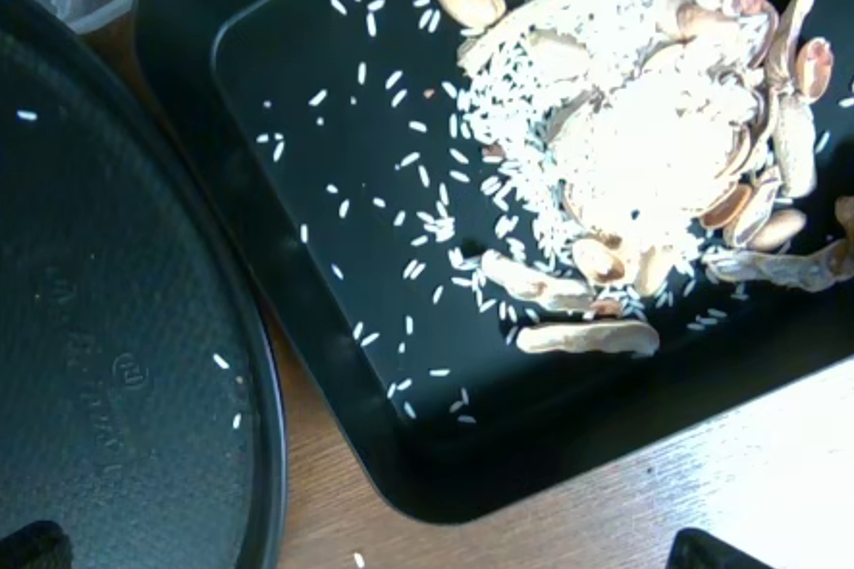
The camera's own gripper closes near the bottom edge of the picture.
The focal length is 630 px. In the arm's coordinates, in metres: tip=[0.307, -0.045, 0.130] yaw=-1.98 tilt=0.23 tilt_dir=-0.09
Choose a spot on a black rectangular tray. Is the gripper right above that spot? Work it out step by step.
Black rectangular tray: pixel (243, 43)
Spot straight below the gripper: (394, 349)
Error right in the image: about -0.051 m
Error up in the image: about 0.103 m
Image right, in the arm's axes = (cos(yaw), sin(yaw)) = (cos(-1.98), sin(-1.98)) = (-0.398, -0.917)
Image up, in the arm's axes = (-sin(yaw), cos(yaw)) = (0.917, -0.398)
Move = error right * image right + error up * image up = -0.051 * (-0.398, -0.917) + 0.103 * (0.917, -0.398) = (0.115, 0.006) m
Target = tip + move = (0.307, -0.045) + (0.115, 0.006) = (0.422, -0.039) m
Distance to move = sqrt(0.115^2 + 0.006^2) = 0.115 m
Lined up (within 0.02 m)? 0.115 >= 0.02, so no
